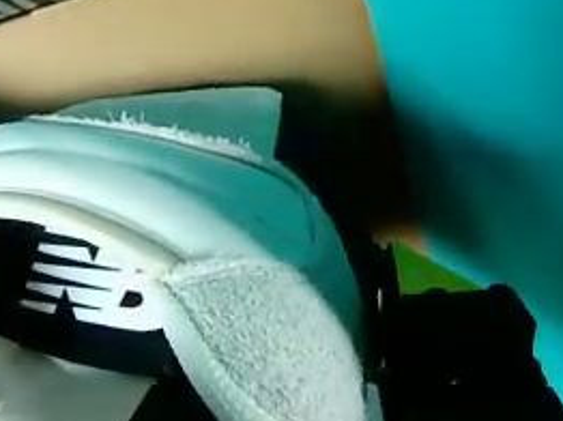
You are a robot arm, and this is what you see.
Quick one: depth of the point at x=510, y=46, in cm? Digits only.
8.2
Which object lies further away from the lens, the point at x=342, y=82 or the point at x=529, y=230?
point at x=342, y=82
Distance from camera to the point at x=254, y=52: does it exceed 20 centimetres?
no
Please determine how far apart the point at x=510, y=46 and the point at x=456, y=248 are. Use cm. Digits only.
8.7
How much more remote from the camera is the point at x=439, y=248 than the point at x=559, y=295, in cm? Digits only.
7.3
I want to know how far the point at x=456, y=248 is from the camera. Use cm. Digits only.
15.4
